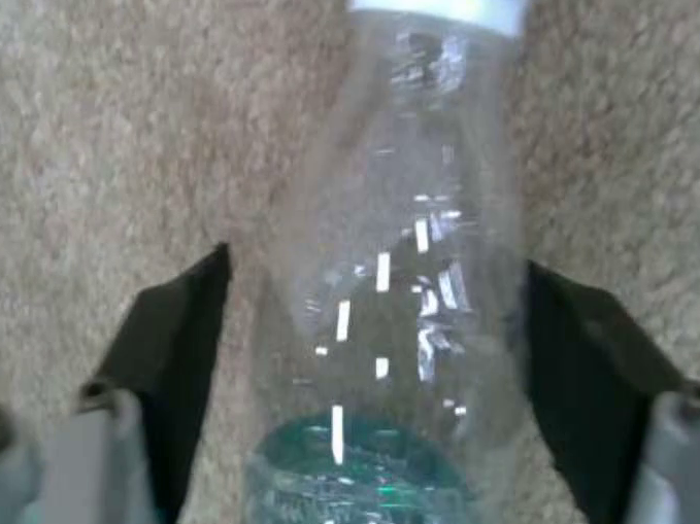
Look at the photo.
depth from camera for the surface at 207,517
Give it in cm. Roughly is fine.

It's 19 cm away.

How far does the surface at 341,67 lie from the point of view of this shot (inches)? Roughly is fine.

Roughly 5 in.

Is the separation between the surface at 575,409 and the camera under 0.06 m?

no

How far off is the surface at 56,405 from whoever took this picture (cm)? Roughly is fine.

Estimated at 19 cm.

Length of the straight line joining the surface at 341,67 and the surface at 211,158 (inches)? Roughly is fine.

About 2 in.

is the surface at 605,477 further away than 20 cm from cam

no

